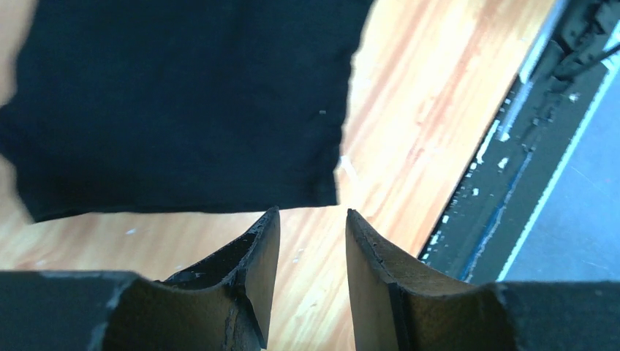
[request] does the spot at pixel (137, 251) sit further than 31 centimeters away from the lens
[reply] no
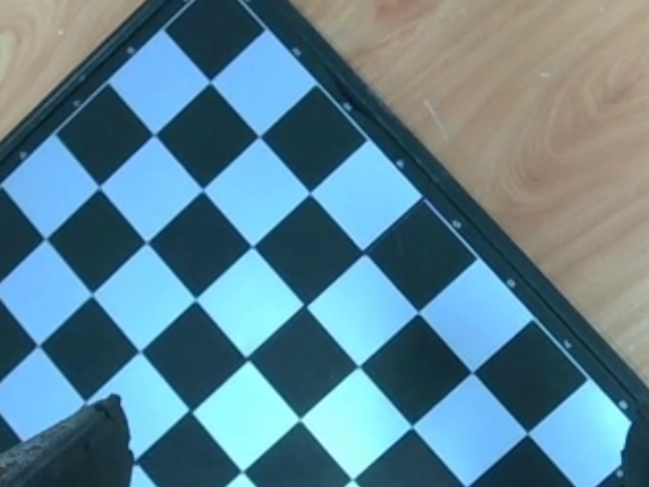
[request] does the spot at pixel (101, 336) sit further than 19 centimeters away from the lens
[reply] yes
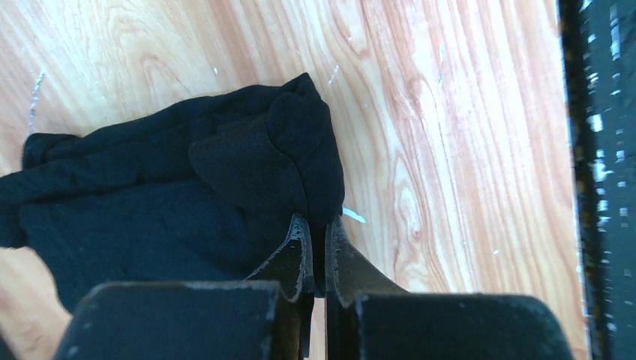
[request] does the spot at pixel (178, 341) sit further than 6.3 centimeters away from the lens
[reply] no
